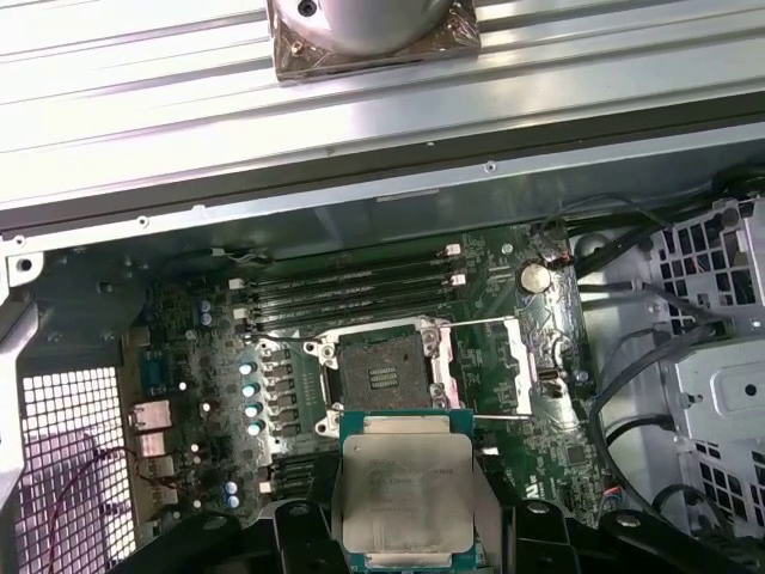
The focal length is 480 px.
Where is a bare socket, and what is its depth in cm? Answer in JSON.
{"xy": [385, 373], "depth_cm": 32.3}
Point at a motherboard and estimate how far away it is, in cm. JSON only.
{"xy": [191, 347], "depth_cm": 33.0}
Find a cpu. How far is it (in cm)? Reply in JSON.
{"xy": [407, 493], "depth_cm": 15.6}
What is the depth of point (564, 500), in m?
0.317
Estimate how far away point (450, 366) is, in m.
0.325
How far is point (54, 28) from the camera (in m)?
0.371
